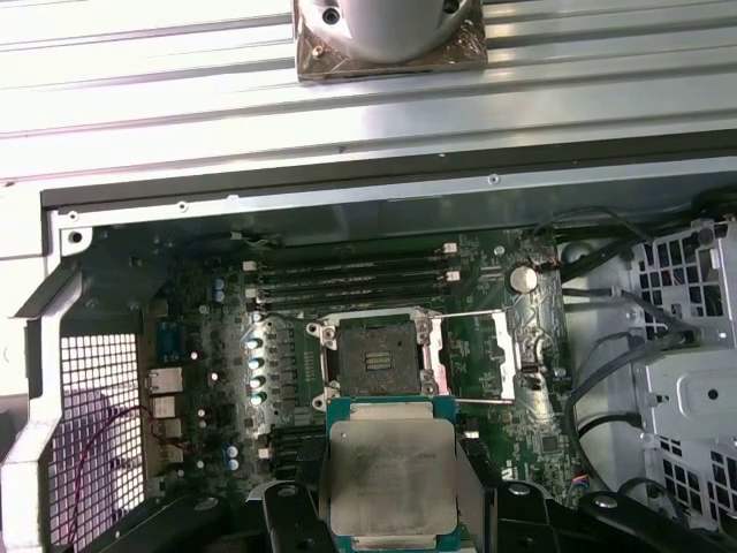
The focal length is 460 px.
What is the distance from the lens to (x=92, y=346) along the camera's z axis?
0.263 m

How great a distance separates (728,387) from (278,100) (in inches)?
14.67

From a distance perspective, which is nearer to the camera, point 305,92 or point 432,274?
point 432,274

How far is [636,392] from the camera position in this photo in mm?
348

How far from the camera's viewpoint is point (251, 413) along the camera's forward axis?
0.340 metres

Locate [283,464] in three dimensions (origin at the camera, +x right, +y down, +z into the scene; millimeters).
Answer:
(-59, 132, 329)

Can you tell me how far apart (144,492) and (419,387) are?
20.0cm

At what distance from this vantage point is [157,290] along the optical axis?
30.1cm

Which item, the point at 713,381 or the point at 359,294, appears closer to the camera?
the point at 713,381

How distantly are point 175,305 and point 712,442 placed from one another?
0.378 metres

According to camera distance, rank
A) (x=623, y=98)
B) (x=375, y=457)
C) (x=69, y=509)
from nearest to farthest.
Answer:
(x=375, y=457) → (x=69, y=509) → (x=623, y=98)

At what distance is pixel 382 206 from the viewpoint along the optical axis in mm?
256

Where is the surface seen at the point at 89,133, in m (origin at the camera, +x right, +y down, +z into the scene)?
(-0.230, -0.124, 0.377)

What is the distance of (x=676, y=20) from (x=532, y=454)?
14.67 inches

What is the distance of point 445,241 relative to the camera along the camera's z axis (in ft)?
1.133

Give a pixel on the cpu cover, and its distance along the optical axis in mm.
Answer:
(478, 356), 341 mm

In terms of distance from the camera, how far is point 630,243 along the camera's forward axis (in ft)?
1.136

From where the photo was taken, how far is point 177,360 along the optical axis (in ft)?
1.101
